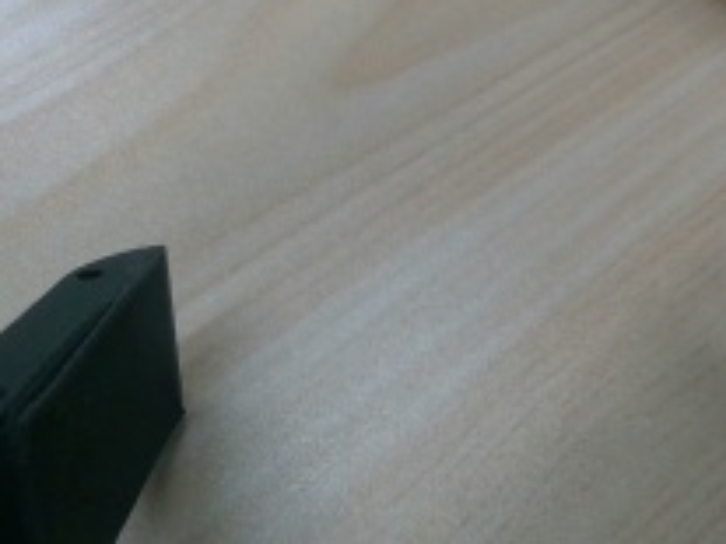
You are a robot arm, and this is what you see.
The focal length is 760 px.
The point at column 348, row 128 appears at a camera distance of 12.4 centimeters.
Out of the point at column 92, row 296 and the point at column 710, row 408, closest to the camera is the point at column 92, row 296.
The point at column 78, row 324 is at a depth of 7.3 centimeters.
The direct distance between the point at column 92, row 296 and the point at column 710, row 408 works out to 8.0 centimeters.
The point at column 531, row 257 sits 11.3 centimeters from the camera.
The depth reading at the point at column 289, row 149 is 12.3 centimeters.
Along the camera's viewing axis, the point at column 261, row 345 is 10.8 centimeters out.
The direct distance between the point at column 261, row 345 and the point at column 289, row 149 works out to 3.4 centimeters.
